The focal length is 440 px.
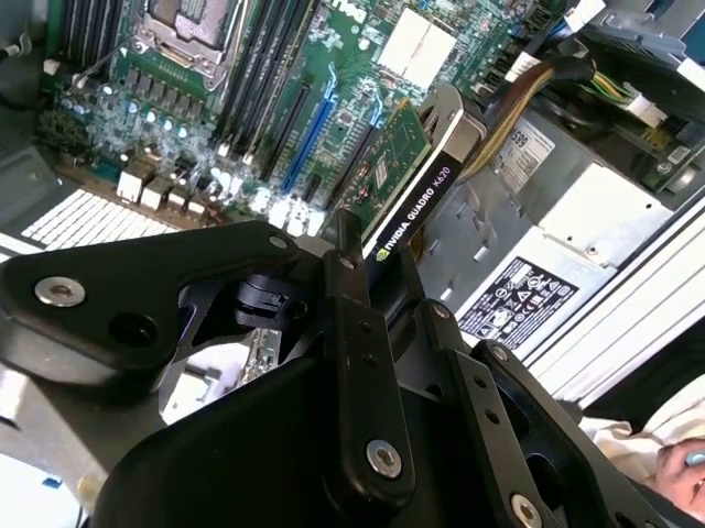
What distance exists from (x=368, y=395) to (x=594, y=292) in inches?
9.66

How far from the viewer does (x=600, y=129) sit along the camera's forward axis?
0.286 metres

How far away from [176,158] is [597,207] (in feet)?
1.060

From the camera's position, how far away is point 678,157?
250 mm

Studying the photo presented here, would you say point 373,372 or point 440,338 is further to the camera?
point 440,338

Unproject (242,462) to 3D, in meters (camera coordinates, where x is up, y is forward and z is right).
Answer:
(-0.028, 0.060, -0.015)

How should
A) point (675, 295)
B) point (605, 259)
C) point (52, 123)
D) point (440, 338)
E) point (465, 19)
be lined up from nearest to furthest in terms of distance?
point (440, 338)
point (605, 259)
point (465, 19)
point (52, 123)
point (675, 295)

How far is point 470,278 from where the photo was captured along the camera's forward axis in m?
0.284

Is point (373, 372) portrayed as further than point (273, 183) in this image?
No

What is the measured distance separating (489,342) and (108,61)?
35.2cm

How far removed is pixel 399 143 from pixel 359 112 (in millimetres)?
219

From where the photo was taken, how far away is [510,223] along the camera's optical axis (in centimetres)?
26.7

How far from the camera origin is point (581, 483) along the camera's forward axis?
8.4 cm

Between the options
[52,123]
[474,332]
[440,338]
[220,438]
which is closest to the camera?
[220,438]

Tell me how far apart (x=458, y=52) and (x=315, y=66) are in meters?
0.109

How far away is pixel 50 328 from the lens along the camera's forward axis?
61 mm

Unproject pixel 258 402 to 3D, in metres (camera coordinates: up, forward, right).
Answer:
(-0.023, 0.070, -0.015)

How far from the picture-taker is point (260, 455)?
62 millimetres

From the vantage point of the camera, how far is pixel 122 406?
0.215 feet

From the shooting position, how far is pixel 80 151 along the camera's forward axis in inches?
14.53

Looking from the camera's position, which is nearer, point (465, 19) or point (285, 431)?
point (285, 431)

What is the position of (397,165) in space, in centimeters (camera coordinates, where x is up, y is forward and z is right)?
(3.2, 14.3, 1.5)

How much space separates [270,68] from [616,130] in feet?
0.821
